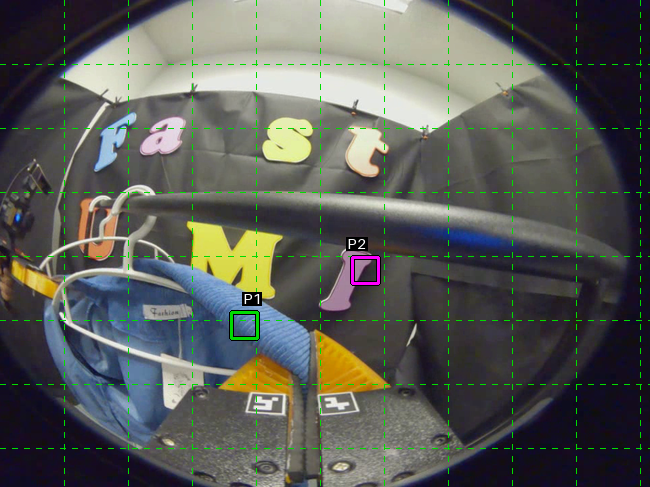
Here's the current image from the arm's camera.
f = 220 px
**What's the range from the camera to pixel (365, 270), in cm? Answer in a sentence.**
The camera is 87.5 cm from pixel (365, 270).

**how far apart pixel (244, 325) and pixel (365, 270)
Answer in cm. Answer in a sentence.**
I get 80.4 cm.

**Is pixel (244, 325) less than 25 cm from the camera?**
Yes

